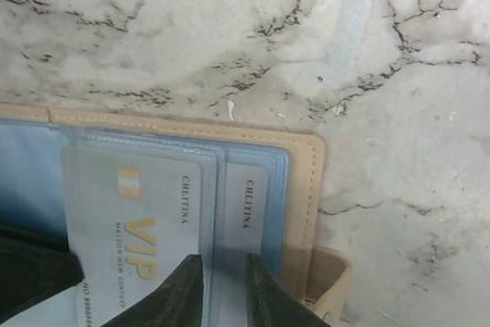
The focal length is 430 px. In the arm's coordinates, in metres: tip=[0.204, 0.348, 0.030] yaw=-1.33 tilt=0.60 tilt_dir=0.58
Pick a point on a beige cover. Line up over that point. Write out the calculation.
Beige cover: pixel (316, 274)
Spot straight below the gripper: (229, 254)
Error right in the image ≈ 0.032 m
Error up in the image ≈ -0.009 m
Image right, in the arm's axes = (cos(yaw), sin(yaw)) = (cos(-1.33), sin(-1.33)) = (0.238, -0.971)
Image up, in the arm's axes = (-sin(yaw), cos(yaw)) = (0.971, 0.238)
Move = error right * image right + error up * image up = 0.032 * (0.238, -0.971) + (-0.009) * (0.971, 0.238) = (-0.001, -0.033) m
Goal = tip + move = (0.204, 0.348) + (-0.001, -0.033) = (0.203, 0.315) m
Length of the move = sqrt((-0.001)^2 + (-0.033)^2) = 0.033 m
Lined up already (within 0.02 m)? 0.033 >= 0.02, so no
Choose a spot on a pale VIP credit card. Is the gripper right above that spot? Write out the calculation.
Pale VIP credit card: pixel (132, 203)
Spot straight below the gripper: (229, 254)
Error right in the image ≈ -0.036 m
Error up in the image ≈ 0.018 m
Image right, in the arm's axes = (cos(yaw), sin(yaw)) = (cos(-1.33), sin(-1.33)) = (0.238, -0.971)
Image up, in the arm's axes = (-sin(yaw), cos(yaw)) = (0.971, 0.238)
Move = error right * image right + error up * image up = -0.036 * (0.238, -0.971) + 0.018 * (0.971, 0.238) = (0.009, 0.039) m
Goal = tip + move = (0.204, 0.348) + (0.009, 0.039) = (0.213, 0.387) m
Length of the move = sqrt(0.009^2 + 0.039^2) = 0.040 m
Lined up (within 0.02 m)? 0.040 >= 0.02, so no
